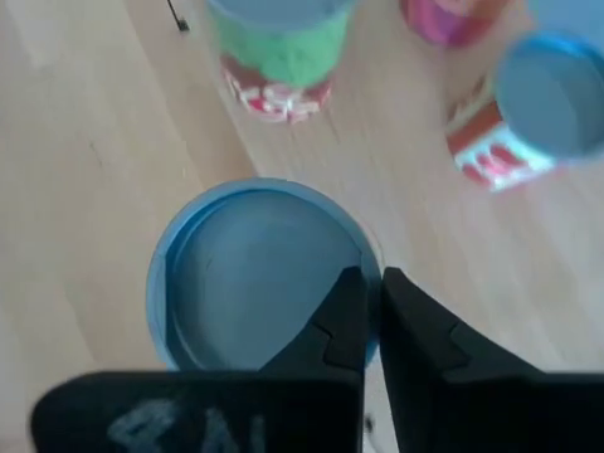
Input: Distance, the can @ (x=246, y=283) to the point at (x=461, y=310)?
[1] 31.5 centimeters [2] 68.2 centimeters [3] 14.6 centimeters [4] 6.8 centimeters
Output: 3
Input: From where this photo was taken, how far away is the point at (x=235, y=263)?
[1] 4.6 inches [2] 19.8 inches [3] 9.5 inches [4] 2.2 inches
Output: 1
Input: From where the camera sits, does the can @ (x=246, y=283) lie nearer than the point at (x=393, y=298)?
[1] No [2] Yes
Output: 1
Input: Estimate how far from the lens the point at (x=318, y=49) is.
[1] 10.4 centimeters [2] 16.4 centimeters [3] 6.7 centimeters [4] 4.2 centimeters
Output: 2
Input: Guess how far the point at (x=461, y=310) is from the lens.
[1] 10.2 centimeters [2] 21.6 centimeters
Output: 2
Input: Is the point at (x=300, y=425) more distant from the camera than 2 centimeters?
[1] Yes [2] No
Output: 1
